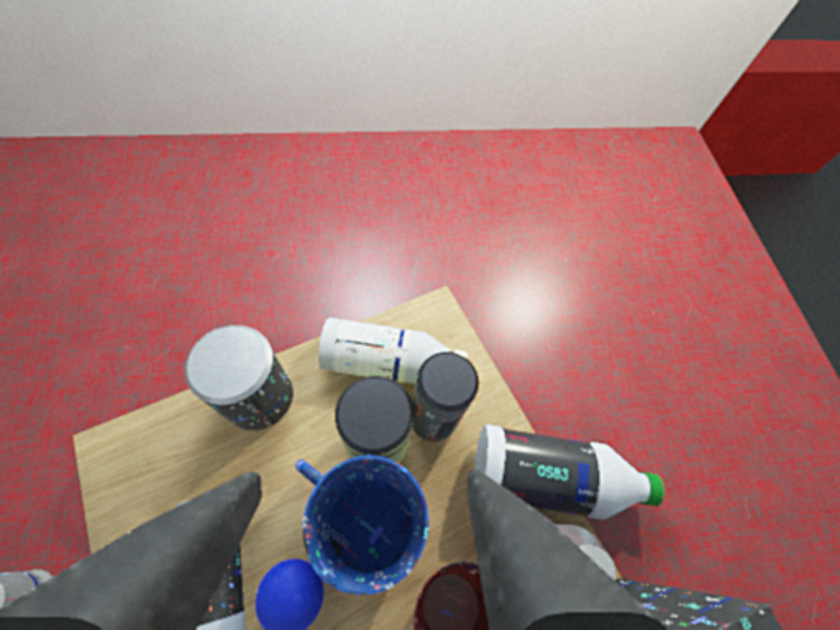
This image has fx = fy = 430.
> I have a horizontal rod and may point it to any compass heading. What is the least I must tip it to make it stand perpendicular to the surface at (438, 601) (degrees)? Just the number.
90
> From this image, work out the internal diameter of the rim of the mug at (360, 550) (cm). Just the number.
8.9
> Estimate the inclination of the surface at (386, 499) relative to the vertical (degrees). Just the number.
90
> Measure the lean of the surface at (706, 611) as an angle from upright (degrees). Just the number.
0
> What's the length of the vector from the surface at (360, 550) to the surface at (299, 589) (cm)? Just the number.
7.0
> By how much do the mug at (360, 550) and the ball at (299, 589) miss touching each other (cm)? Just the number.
1.4
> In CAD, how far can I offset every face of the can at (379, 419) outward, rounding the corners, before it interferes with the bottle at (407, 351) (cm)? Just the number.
2.9
